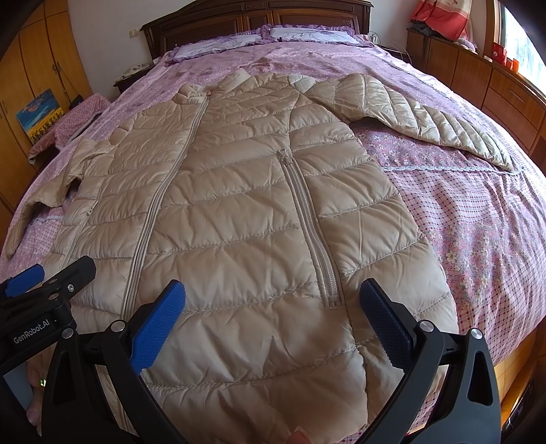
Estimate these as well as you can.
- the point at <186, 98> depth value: 0.358 metres
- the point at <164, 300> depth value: 0.087 metres
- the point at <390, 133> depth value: 0.237 metres
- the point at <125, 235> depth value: 0.151 metres
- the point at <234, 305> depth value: 0.114 metres
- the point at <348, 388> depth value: 0.079 metres
